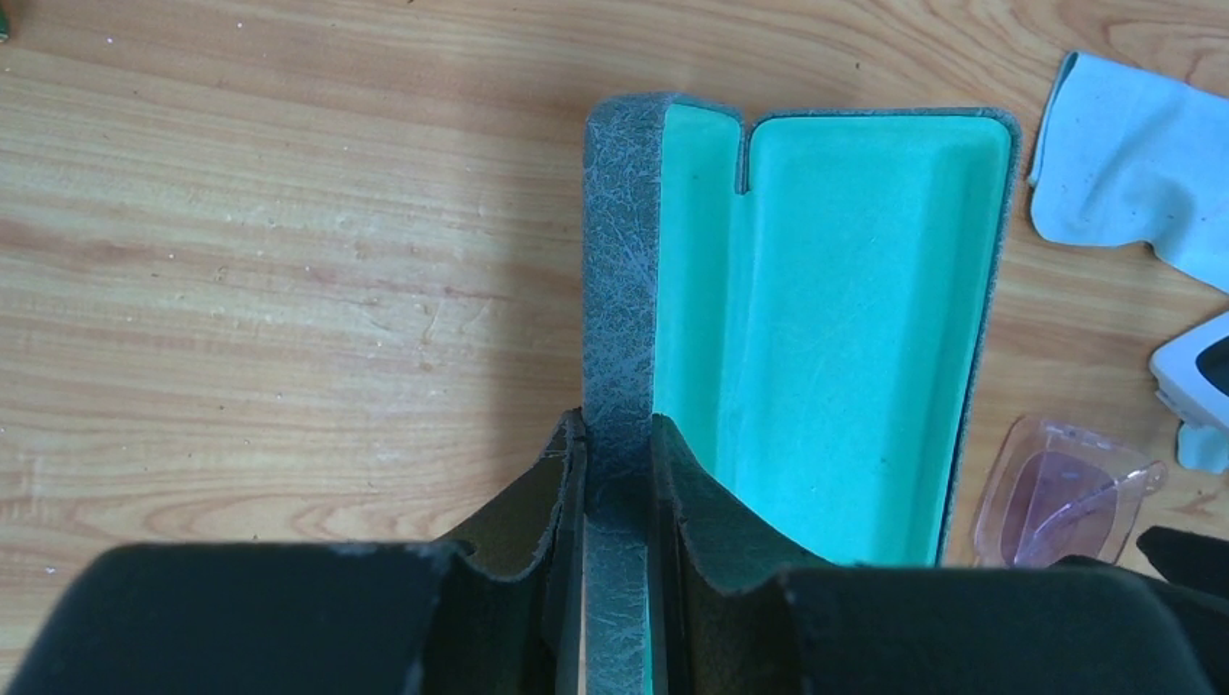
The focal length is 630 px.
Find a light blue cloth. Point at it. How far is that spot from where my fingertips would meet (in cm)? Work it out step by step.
Where the fingertips would meet: at (619, 426), depth ≈ 14.9 cm
Light blue cloth: at (1128, 177), depth ≈ 22.2 cm
Ahead = object depth − fingertip depth = 22.2 − 14.9 = 7.3 cm
Right of the fingertips ≈ 18.1 cm
Down from the fingertips ≈ -8.1 cm
Distance = √(ahead² + right² + down²) = √(7.3² + 18.1² + (-8.1)²) = 21.1 cm
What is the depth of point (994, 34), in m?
0.207
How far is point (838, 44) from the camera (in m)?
0.199
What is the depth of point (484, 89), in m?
0.183
